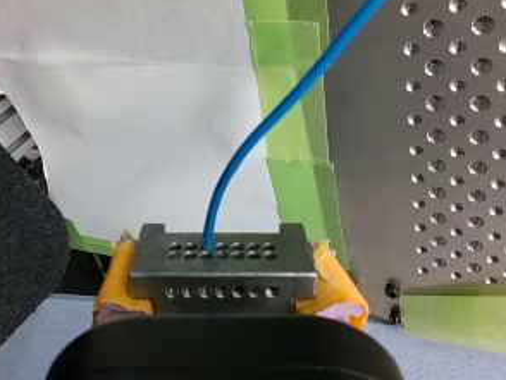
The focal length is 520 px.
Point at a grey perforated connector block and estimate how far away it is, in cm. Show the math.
Location: (248, 277)
Edge pixels: (131, 268), (314, 268)
Span in pixels = 314 − 131 = 183 px
Actual span ≈ 4.6 cm
Distance = focal length × actual span / span in pixels = 520 × 4.6 / 183 = 13.1 cm
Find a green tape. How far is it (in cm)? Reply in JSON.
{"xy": [472, 322], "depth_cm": 33.7}
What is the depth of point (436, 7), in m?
0.228
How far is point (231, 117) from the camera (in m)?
0.325
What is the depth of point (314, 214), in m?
0.350
